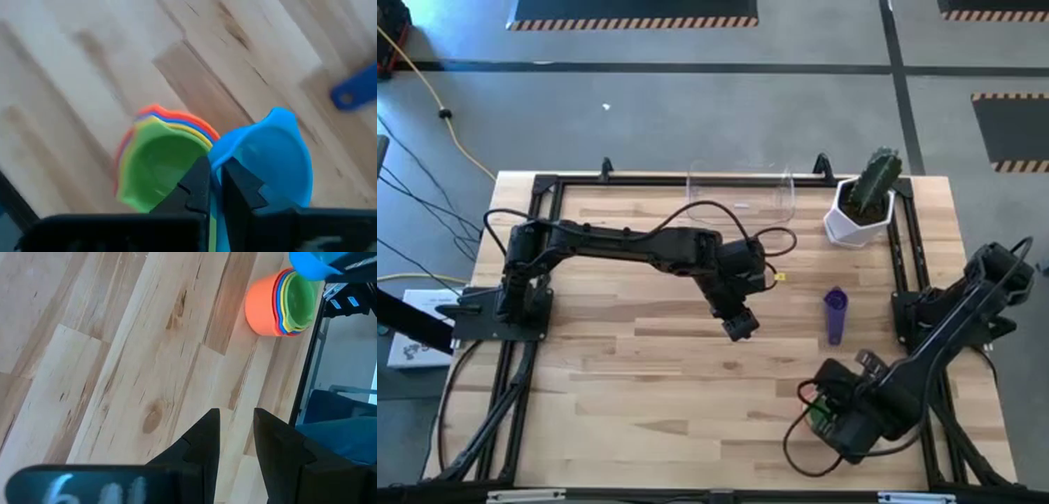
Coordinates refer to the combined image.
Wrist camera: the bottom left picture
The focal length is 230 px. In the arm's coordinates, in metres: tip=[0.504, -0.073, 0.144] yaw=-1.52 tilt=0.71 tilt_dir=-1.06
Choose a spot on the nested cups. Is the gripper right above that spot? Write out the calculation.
Nested cups: at (281, 302)
Where the gripper would land: (137, 392)
Error right in the picture ~ 0.147 m
Error up in the picture ~ 0.102 m
Picture right, in the arm's axes = (cos(yaw), sin(yaw)) = (cos(-1.52), sin(-1.52)) = (0.051, -0.999)
Picture up, in the arm's axes = (-sin(yaw), cos(yaw)) = (0.999, 0.051)
Move = error right * picture right + error up * picture up = 0.147 * (0.051, -0.999) + 0.102 * (0.999, 0.051) = (0.109, -0.142) m
New position = tip + move = (0.504, -0.073) + (0.109, -0.142) = (0.613, -0.215) m
Distance to move = sqrt(0.109**2 + (-0.142)**2) = 0.179 m
Lined up (within 0.02 m)? 0.179 >= 0.02, so no
